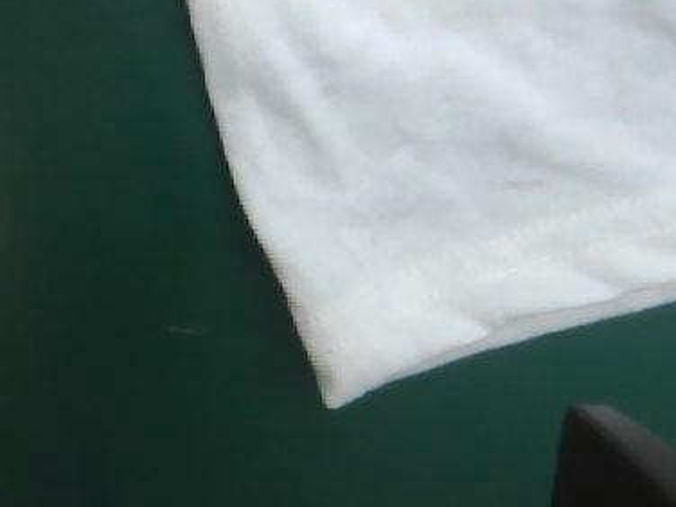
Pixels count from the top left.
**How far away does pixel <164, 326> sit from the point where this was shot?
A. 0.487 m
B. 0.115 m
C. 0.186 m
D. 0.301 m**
C

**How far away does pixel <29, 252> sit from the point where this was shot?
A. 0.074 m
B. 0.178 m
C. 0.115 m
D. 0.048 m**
B

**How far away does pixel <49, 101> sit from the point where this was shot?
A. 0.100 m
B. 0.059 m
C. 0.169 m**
C

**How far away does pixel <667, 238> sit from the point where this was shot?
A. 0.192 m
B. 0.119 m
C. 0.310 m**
A

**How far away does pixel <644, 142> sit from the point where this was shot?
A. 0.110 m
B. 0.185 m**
B

